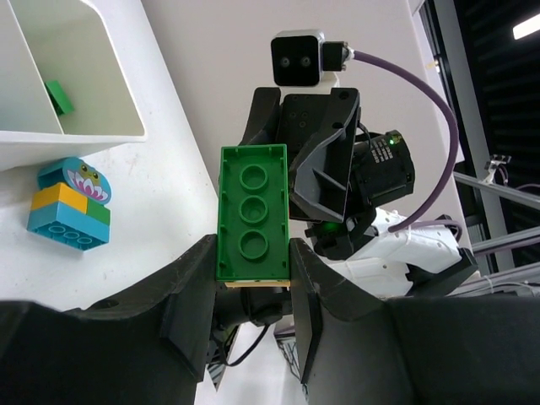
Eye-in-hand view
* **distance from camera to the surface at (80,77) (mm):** 336
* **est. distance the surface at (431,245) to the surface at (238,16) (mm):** 623
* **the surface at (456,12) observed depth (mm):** 3405
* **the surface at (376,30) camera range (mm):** 706
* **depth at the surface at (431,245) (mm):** 455
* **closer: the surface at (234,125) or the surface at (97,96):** surface at (97,96)
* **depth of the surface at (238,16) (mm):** 727
